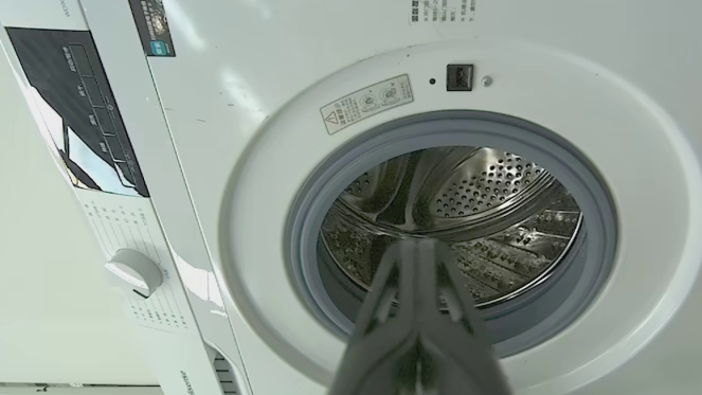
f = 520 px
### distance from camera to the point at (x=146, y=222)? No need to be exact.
about 53cm

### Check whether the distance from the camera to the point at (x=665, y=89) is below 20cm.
no

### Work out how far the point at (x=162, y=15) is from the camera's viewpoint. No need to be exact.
about 41cm

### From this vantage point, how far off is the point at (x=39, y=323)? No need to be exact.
about 155cm

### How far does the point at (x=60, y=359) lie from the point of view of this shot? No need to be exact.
about 164cm

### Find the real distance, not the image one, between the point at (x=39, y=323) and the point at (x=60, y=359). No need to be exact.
about 16cm

